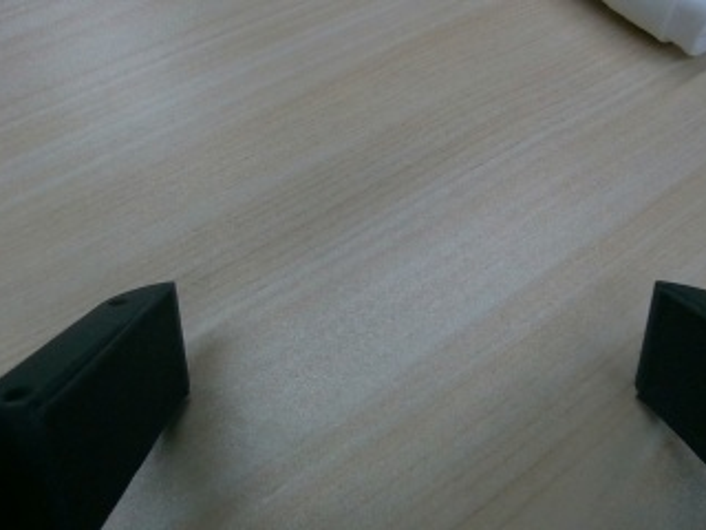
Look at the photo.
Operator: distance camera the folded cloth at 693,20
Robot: ~133 mm.
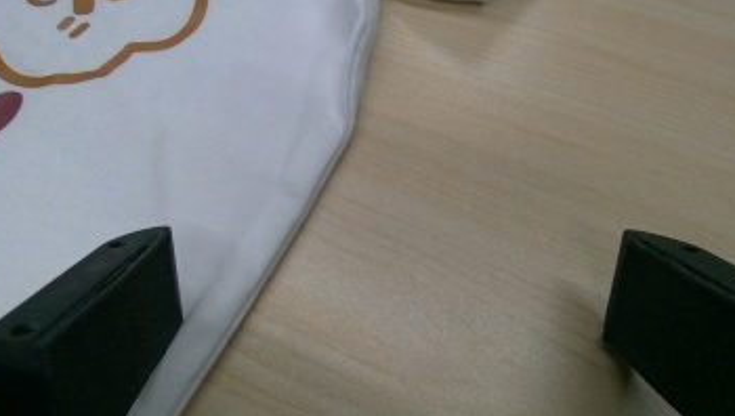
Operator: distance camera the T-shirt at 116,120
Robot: ~124 mm.
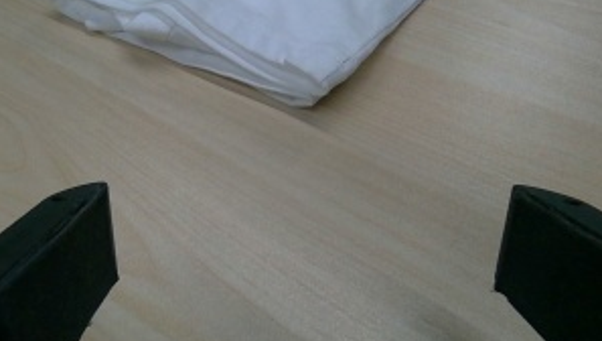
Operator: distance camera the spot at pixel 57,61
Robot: ~199 mm.
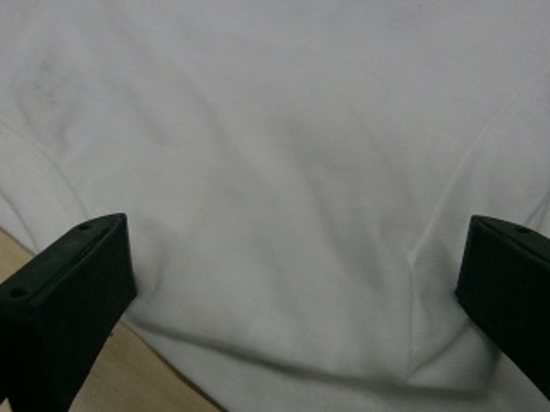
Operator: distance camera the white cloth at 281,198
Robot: ~103 mm.
